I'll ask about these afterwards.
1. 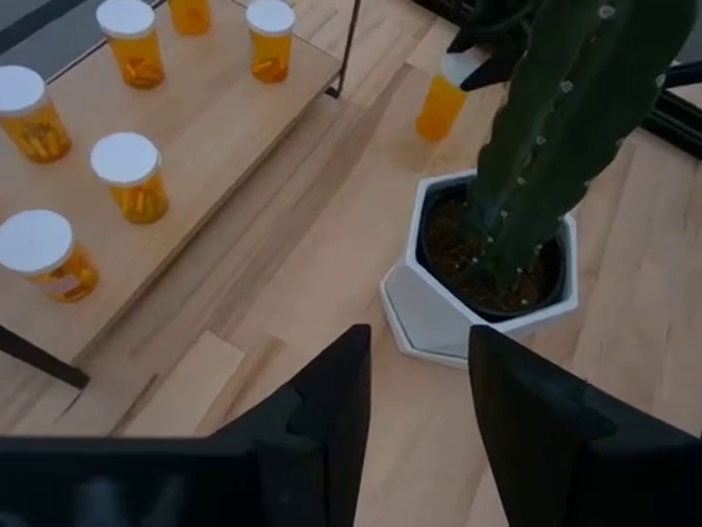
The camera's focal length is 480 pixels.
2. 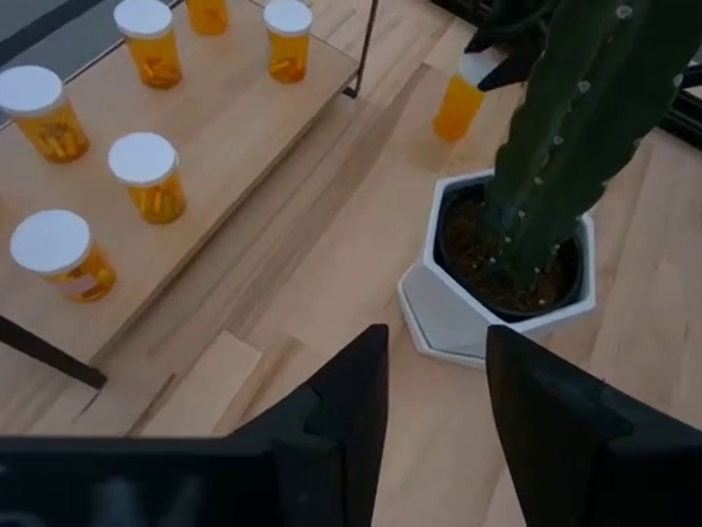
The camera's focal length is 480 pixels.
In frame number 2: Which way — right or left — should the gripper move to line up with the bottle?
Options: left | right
left
